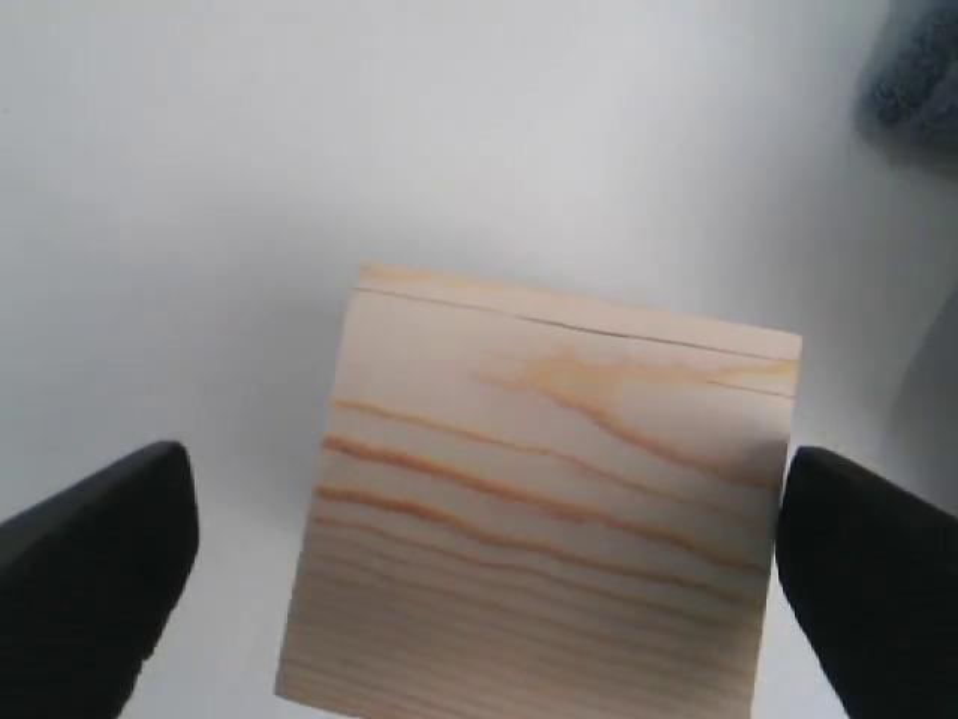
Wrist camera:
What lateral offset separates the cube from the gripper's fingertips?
0.4in to the right
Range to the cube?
4.4in
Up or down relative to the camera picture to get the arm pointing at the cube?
Up
